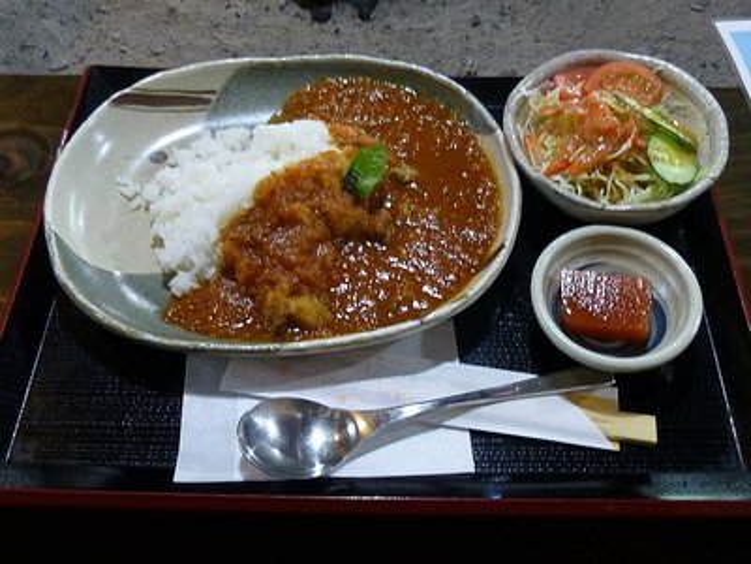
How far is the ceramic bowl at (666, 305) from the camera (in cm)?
30.0
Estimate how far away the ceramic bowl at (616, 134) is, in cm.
33.9
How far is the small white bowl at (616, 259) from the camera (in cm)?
30.0
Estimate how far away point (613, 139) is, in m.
0.32
